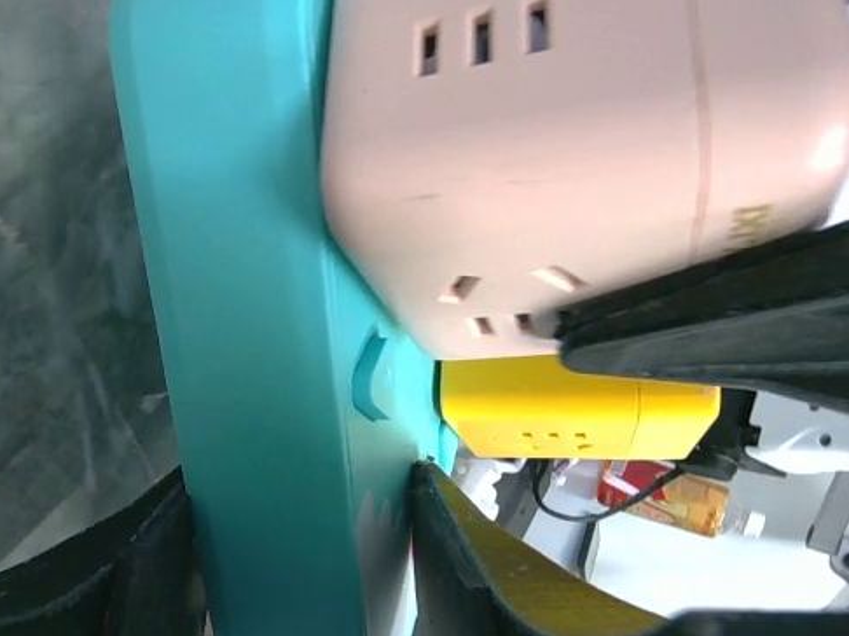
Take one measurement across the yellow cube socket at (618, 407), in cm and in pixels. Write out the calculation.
Actual size ≈ 6.2 cm
Opposite edges: (442, 404), (718, 409)
Size in the image = √((718 - 442)² + (409 - 404)²) = 276 px
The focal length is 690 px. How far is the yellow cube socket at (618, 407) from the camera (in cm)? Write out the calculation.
Depth = focal length × actual size / size in the image = 690 × 6.2 / 276 = 15.5 cm
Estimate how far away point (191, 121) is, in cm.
8.9
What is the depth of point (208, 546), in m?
0.12
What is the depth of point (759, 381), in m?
0.10
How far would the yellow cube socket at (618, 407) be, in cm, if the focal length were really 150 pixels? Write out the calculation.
Depth = focal length × actual size / size in the image = 150 × 6.2 / 276 = 3.4 cm
